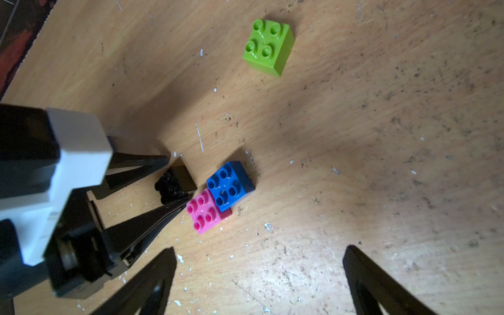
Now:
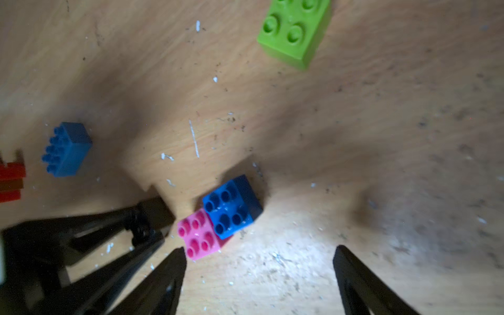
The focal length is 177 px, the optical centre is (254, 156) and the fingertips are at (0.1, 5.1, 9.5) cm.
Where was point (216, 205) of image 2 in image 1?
[217, 184]
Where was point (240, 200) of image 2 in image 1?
[235, 177]
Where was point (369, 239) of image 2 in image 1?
[337, 200]
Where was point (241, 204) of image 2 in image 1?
[236, 180]
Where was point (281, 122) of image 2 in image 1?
[265, 117]
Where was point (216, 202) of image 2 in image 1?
[216, 180]
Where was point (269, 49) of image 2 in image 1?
[251, 63]
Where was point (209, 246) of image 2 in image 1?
[212, 219]
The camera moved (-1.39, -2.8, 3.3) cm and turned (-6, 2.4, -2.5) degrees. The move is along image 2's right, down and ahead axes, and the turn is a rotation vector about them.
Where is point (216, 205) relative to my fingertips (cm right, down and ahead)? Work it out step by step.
Same point in image 1: (217, 184)
Lens distortion: small
Without the rotation = (217, 184) rotated by (6, -2.4, 2.5) degrees = (209, 164)
Shift in y = 164 - 205 = -41 px
Pixels from centre = 164 - 156 = 8 px
Depth = (focal length * move down - pixels from centre * move ahead) / shift = (177 * (-2.8) - 8 * 3.3) / (-41) = (-495.6 - 26.4) / (-41) = -522 / (-41) = 12.7 cm
Right of the camera: about -2.7 cm
Down from the camera: about 3.3 cm
From the fingertips = (right, down, depth) - fingertips = (-2.7, 3.3, 12.7) - (0.1, 5.1, 9.5) = (-2.8, -1.8, 3.2) cm
Would the fingertips close on that exact spot? no
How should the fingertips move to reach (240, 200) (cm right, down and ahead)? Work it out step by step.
Same point in image 1: (235, 177)
Lens distortion: small
Without the rotation = (235, 177) rotated by (6, -2.4, 2.5) degrees = (227, 157)
Shift in y = 157 - 200 = -43 px
Pixels from centre = 157 - 156 = 1 px
Depth = (focal length * move down - pixels from centre * move ahead) / shift = (177 * (-2.8) - 1 * 3.3) / (-43) = (-495.6 - 3.3) / (-43) = -498.9 / (-43) = 11.6 cm
Right of the camera: about -0.9 cm
Down from the camera: about 2.7 cm
From the fingertips = (right, down, depth) - fingertips = (-0.9, 2.7, 11.6) - (0.1, 5.1, 9.5) = (-1.0, -2.4, 2.1) cm
Would the fingertips close on that exact spot? no
